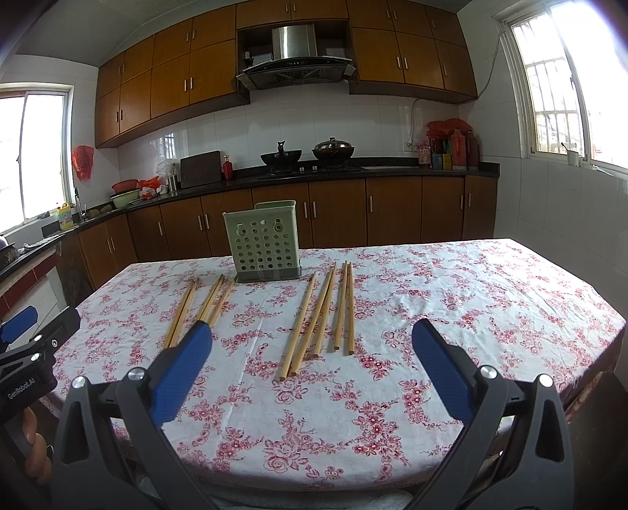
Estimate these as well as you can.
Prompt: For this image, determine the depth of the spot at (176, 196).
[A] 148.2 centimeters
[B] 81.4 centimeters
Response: A

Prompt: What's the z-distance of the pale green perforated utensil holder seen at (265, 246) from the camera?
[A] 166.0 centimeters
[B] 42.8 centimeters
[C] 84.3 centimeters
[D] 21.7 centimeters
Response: B

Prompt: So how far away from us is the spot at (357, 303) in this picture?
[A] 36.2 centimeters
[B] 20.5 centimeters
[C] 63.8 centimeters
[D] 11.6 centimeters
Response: A

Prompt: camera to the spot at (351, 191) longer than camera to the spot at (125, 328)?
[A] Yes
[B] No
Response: A

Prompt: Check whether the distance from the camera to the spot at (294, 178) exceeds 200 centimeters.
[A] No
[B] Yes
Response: A

